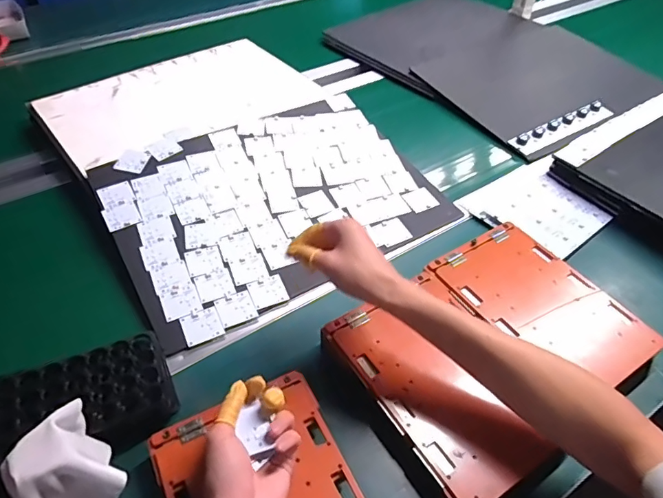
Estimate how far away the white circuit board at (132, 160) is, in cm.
78.7
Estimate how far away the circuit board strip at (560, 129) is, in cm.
96.2
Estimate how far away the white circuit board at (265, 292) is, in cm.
66.2
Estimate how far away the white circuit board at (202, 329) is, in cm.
62.0
